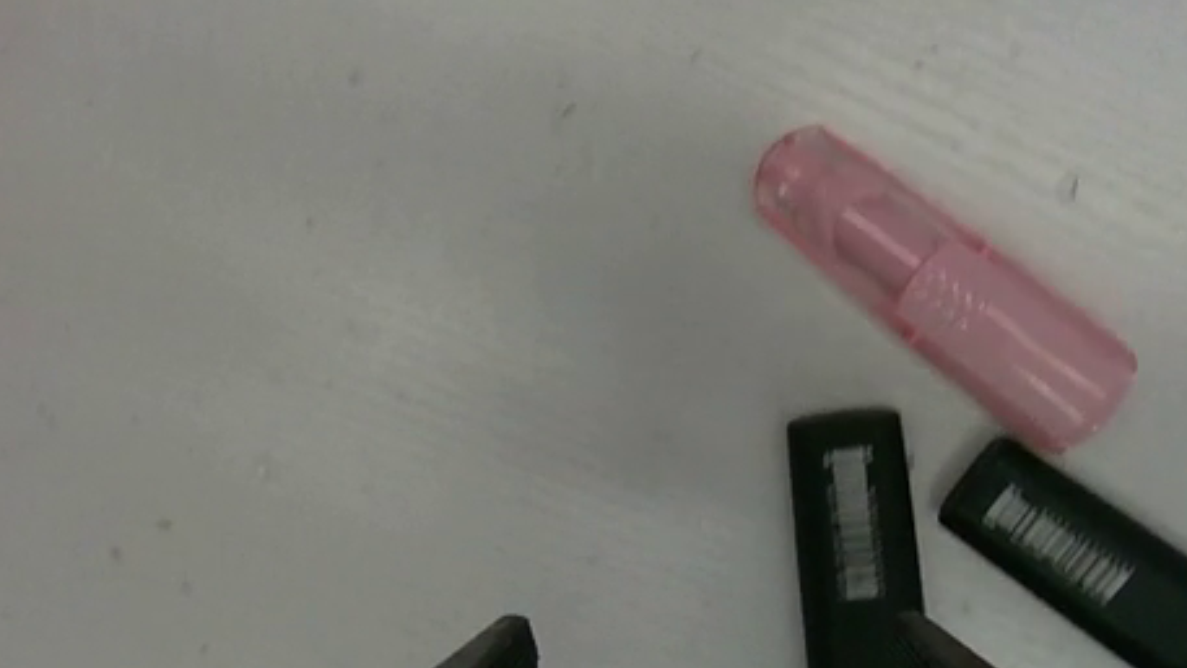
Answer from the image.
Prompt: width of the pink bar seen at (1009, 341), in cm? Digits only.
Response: 2.4

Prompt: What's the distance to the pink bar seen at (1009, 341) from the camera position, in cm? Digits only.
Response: 20.0

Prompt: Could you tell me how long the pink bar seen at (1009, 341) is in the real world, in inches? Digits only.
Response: 3.3

